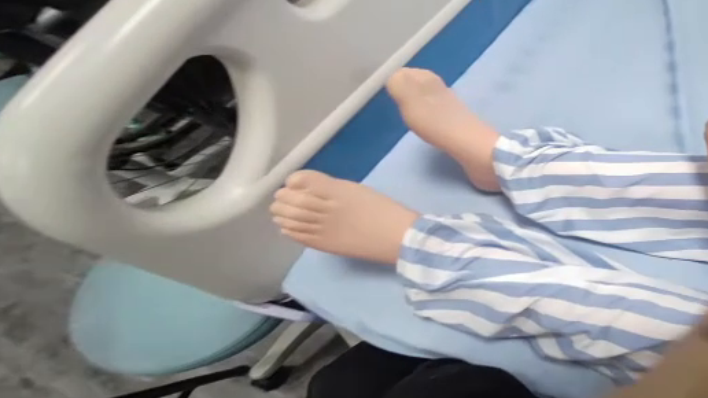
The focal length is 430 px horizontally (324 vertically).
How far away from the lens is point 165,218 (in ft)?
1.364

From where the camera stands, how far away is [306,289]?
0.492m

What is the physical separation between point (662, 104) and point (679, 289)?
287 millimetres

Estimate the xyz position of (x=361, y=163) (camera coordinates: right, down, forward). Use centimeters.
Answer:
(0.8, -5.1, 50.6)

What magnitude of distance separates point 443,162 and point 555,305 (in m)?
0.257

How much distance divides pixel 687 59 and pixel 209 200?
1.747 feet

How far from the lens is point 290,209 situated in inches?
13.50

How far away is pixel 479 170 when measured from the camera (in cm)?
39.7

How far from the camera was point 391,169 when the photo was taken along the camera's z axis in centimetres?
51.4

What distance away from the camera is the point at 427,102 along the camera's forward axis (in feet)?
1.178

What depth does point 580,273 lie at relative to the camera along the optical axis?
0.303 meters

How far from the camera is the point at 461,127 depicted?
1.234 feet

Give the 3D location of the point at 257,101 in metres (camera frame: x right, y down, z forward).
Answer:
(-0.068, -0.101, 0.402)

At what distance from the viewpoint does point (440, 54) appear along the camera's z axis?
504 millimetres

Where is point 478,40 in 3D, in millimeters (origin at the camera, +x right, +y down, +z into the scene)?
(147, -269, 534)
